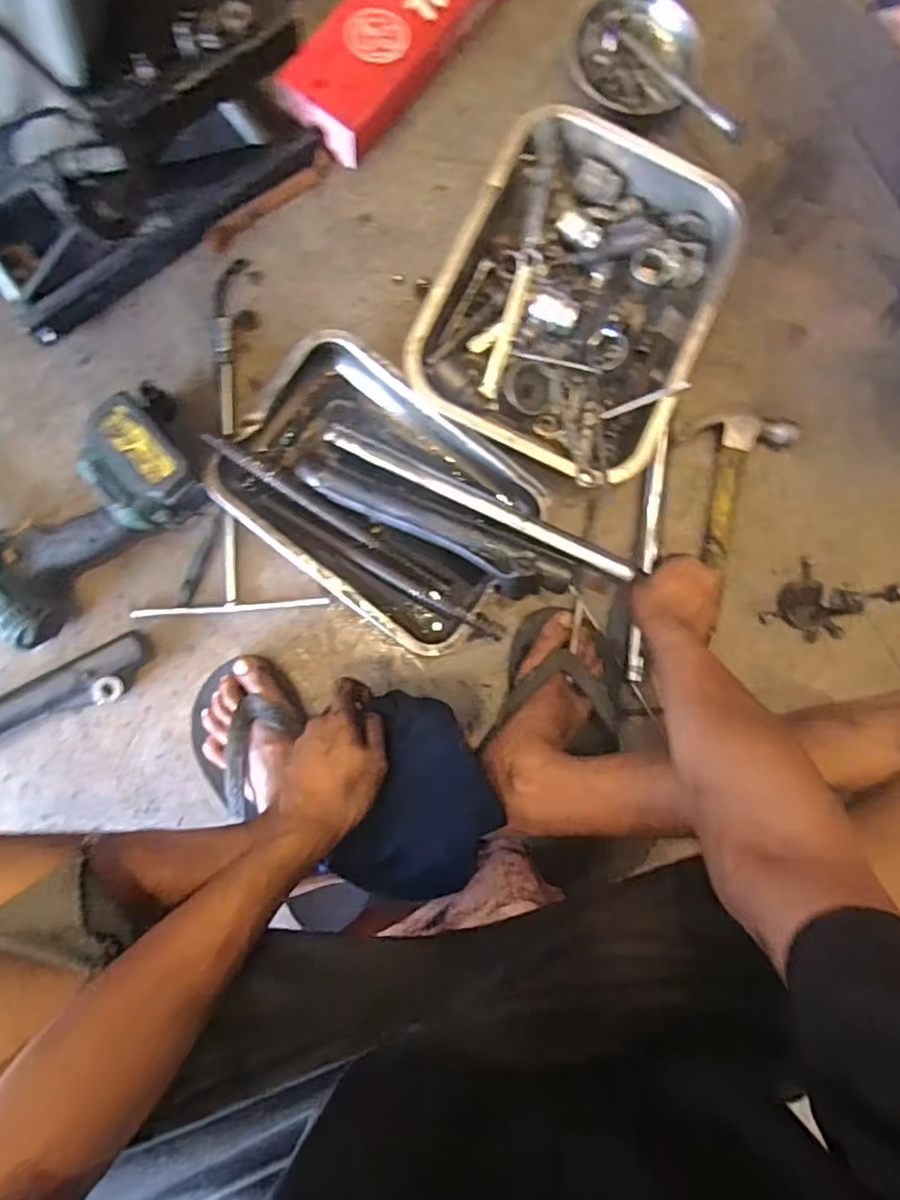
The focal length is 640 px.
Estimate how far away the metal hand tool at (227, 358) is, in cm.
68.1
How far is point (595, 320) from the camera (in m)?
0.646
